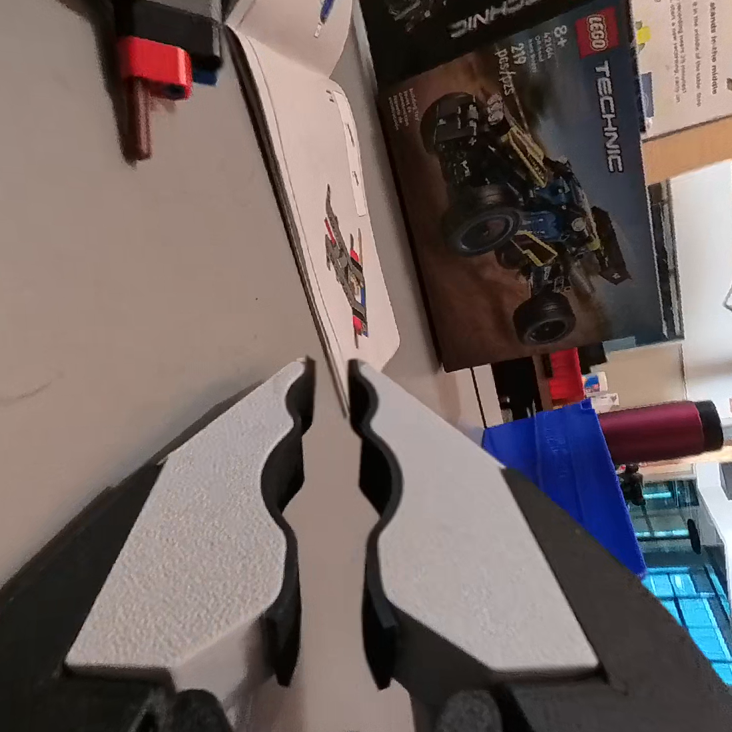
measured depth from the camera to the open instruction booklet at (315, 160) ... 22.2 cm
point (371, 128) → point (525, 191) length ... 10.3 cm
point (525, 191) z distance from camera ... 35.3 cm
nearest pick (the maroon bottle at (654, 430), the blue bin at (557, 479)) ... The blue bin
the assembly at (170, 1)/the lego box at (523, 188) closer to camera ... The assembly
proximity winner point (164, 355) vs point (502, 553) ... Point (502, 553)
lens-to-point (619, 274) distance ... 35.3 cm
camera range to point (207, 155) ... 15.1 cm
